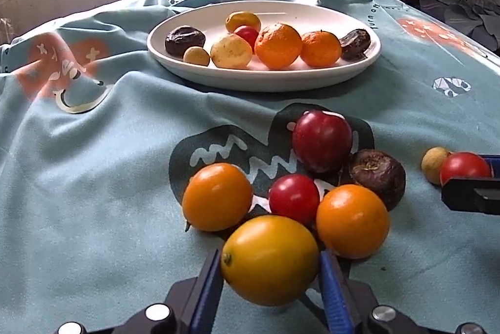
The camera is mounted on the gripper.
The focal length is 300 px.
Tell me how far it is between the white oval plate seen at 208,19 and the bigger red fruit seen at 322,134.
[A] 5.3 inches
[B] 2.5 inches
[C] 11.2 inches
[D] 1.2 inches
C

Pick the nearer of the bigger red fruit seen at 322,134 and the small red tomato seen at 464,163.
[A] the small red tomato
[B] the bigger red fruit
A

From this photo, how wide is the bigger red fruit seen at 322,134?
[A] 1.5 inches
[B] 2.2 inches
[C] 0.7 inches
[D] 1.1 inches
A

